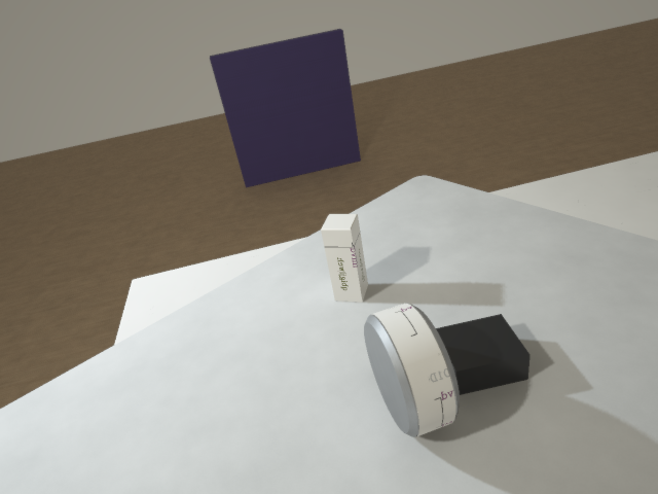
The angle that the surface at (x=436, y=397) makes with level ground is 72 degrees.
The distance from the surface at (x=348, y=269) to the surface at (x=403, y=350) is 162 mm.
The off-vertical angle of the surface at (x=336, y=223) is 89 degrees.
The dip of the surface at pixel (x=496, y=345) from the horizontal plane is 0 degrees.
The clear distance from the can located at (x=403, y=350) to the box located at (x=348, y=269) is 89 mm.
